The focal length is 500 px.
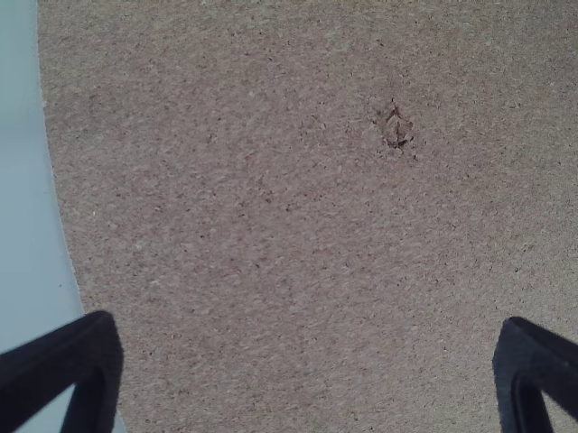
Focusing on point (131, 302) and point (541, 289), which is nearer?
point (131, 302)

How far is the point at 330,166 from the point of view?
0.165m

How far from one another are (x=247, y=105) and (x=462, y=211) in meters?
0.084

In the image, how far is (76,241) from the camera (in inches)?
6.11

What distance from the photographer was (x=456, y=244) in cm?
17.3

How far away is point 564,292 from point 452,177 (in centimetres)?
7.3

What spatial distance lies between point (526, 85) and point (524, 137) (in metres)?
0.022

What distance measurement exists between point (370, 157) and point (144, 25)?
0.304 feet

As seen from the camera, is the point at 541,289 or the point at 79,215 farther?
the point at 541,289

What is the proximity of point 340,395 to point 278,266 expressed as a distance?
5.2 cm

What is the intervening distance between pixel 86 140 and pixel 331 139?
85 millimetres

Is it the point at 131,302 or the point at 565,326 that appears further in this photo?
the point at 565,326

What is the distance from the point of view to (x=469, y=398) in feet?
0.584

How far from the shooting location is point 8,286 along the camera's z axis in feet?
0.501

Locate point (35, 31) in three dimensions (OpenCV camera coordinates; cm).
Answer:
(-10.6, -7.5, 14.8)

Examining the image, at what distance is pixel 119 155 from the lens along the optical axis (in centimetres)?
15.6

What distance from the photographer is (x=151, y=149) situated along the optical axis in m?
0.157

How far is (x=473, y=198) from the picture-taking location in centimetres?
17.3

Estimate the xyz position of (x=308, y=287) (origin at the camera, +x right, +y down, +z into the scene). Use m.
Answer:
(-0.001, 0.021, 0.166)

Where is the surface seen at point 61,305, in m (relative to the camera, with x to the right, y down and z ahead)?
(-0.090, 0.029, 0.156)

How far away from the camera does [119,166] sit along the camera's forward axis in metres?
0.156
